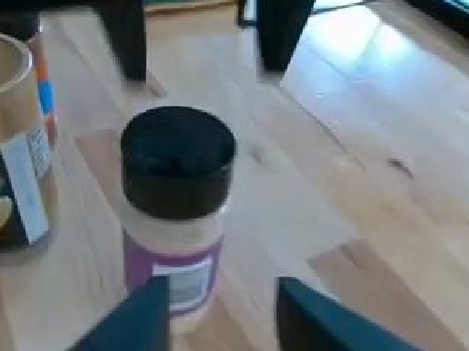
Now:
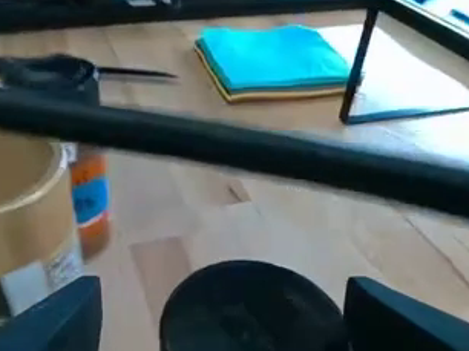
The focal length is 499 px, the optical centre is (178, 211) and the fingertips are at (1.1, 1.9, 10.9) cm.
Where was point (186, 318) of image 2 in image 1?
[139, 137]
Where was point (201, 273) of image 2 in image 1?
[144, 113]
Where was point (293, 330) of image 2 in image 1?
[204, 133]
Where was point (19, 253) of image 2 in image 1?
[6, 129]
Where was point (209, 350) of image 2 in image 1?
[156, 149]
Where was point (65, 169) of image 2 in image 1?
[33, 63]
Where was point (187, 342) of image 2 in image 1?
[141, 150]
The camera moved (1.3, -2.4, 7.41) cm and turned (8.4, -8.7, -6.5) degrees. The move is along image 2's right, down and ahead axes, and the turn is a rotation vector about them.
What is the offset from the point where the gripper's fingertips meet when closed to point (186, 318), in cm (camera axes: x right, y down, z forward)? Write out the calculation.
In image 1: (139, 137)
Lens distortion: small
Corrected for the turn = (139, 137) rotated by (-8.4, 8.7, 6.5) degrees = (219, 211)
Shift in y = 211 − 318 = -107 px
Pixels from centre = 211 − 211 = 0 px
Depth = (focal length × move down − pixels from centre × move ahead) ÷ shift = (499 × (-2.4) − 0 × 7.41) ÷ (-107) = (-1197.6 − 0) ÷ (-107) = -1197.6 ÷ (-107) = 11.2 cm
Right of the camera = (x − centre x) × depth ÷ focal length = (186 − 178) × 11.2 ÷ 499 = 0.2 cm
Down from the camera = (y − centre y) × depth ÷ focal length = (318 − 211) × 11.2 ÷ 499 = 2.4 cm
From the fingertips = (right, down, depth) − fingertips = (0.2, 2.4, 11.2) − (1.1, 1.9, 10.9) = (-0.9, 0.5, 0.3) cm
Between the fingers? yes
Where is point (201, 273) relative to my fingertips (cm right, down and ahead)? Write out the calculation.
In image 1: (144, 113)
Lens distortion: small
Corrected for the turn = (144, 113) rotated by (-8.4, 8.7, 6.5) degrees = (227, 188)
Shift in y = 188 − 273 = -85 px
Pixels from centre = 188 − 211 = -23 px
Depth = (focal length × move down − pixels from centre × move ahead) ÷ shift = (499 × (-2.4) − (-23) × 7.41) ÷ (-85) = (-1197.6 − (-170.43)) ÷ (-85) = -1027.17 ÷ (-85) = 12.1 cm
Right of the camera = (x − centre x) × depth ÷ focal length = (201 − 178) × 12.1 ÷ 499 = 0.6 cm
Down from the camera = (y − centre y) × depth ÷ focal length = (273 − 211) × 12.1 ÷ 499 = 1.5 cm
From the fingertips = (right, down, depth) − fingertips = (0.6, 1.5, 12.1) − (1.1, 1.9, 10.9) = (-0.5, -0.4, 1.2) cm
Between the fingers? maybe
